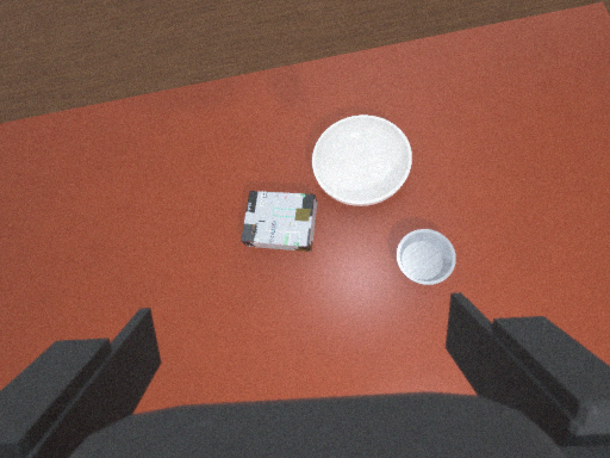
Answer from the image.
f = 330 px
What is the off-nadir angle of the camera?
19 degrees
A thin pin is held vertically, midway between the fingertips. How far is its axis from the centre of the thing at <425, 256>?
108 mm
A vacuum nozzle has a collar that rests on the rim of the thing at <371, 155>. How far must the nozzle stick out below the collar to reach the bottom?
25 mm
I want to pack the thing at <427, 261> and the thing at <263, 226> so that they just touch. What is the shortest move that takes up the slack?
88 mm
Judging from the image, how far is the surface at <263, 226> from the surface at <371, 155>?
148 mm
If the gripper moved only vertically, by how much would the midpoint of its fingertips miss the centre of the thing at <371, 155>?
178 mm
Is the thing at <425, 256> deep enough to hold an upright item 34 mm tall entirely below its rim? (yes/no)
no
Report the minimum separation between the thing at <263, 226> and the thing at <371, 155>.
10 mm
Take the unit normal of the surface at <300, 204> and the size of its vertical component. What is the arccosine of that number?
0 degrees
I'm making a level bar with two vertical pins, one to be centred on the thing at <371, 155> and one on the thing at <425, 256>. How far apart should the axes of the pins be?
123 mm
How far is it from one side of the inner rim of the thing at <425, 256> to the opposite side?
49 mm
